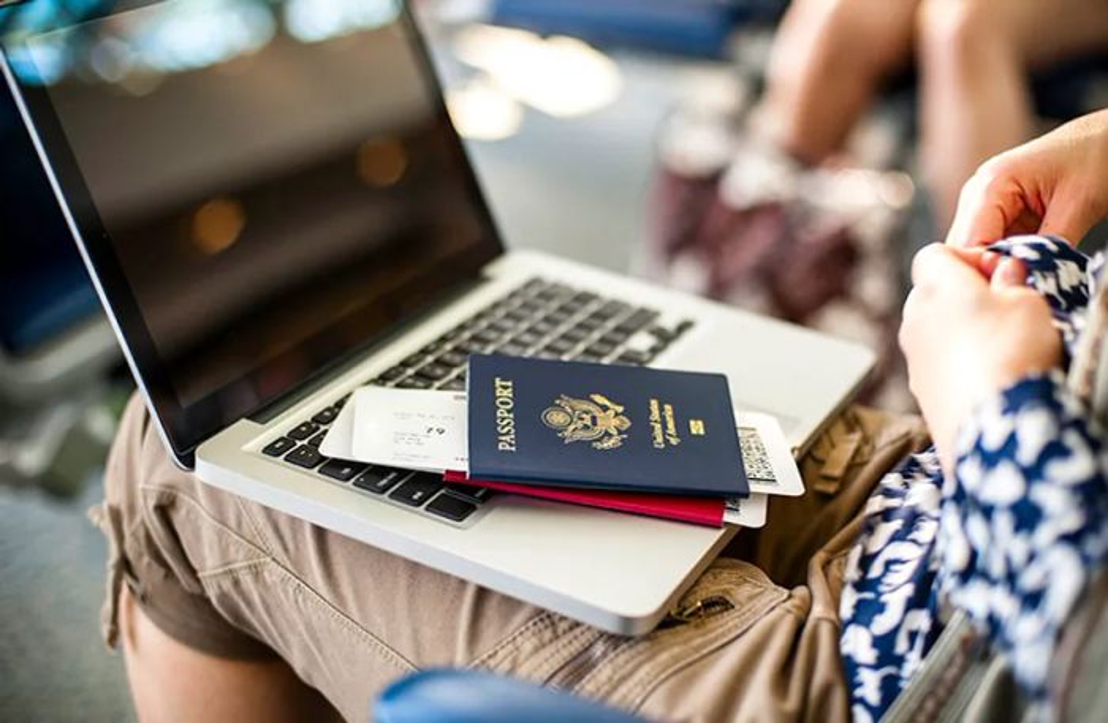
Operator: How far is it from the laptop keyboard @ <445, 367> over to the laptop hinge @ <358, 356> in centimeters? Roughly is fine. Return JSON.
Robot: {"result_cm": 5}
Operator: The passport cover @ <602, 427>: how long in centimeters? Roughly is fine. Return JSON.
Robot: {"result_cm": 13}
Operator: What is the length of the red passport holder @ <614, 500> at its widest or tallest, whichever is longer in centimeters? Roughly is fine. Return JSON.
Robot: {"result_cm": 13}
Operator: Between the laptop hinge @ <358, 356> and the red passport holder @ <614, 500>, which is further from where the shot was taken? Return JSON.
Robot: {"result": "laptop hinge"}
